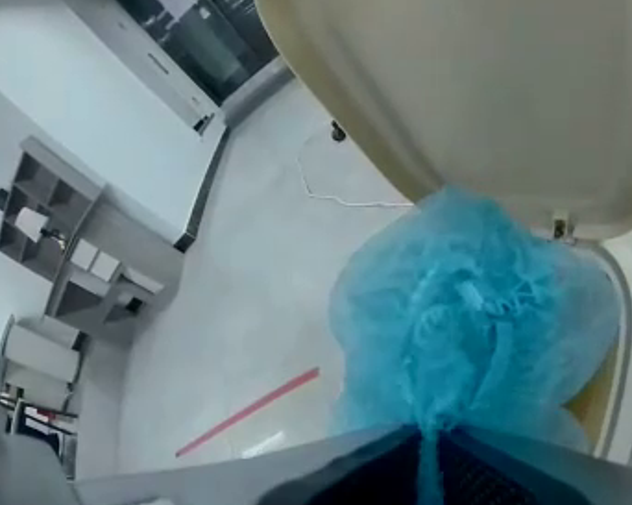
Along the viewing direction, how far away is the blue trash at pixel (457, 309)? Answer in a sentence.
The camera is 9.4 centimetres from the blue trash at pixel (457, 309).
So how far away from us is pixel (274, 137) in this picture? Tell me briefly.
225.4 centimetres or so.
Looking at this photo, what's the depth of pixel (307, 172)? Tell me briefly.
About 147.0 centimetres from the camera.
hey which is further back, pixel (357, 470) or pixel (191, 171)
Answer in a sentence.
Pixel (191, 171) is the farther one.
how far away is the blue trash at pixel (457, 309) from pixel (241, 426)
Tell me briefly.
About 100.1 centimetres.
